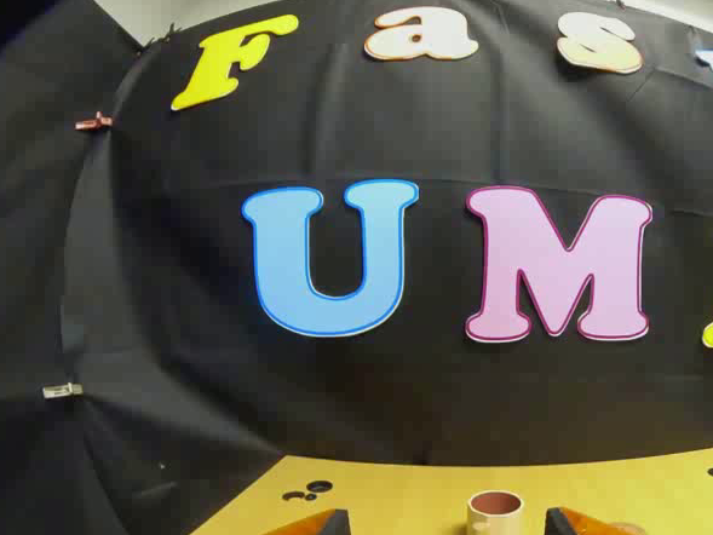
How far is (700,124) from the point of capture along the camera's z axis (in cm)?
53.8

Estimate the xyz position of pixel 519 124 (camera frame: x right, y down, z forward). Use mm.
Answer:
(284, -325, 648)

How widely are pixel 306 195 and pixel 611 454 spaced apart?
857 millimetres

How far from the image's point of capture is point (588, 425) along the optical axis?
599mm

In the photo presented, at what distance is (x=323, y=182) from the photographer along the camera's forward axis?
2.361 ft

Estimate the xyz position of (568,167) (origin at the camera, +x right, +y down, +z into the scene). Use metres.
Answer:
(0.367, -0.227, 0.615)

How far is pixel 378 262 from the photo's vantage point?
68.1cm

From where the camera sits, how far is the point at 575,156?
0.611 m

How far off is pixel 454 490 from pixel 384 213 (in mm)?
593

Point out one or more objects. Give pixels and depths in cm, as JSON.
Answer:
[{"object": "tan cup", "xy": [495, 525], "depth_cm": 36.1}]

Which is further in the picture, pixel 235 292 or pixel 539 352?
pixel 235 292

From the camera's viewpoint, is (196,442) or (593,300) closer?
(593,300)

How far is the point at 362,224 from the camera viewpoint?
69.2cm

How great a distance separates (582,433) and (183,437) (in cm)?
83.9

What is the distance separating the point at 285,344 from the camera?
72.8 centimetres

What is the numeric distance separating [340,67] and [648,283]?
0.796 metres

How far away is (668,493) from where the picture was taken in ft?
1.347
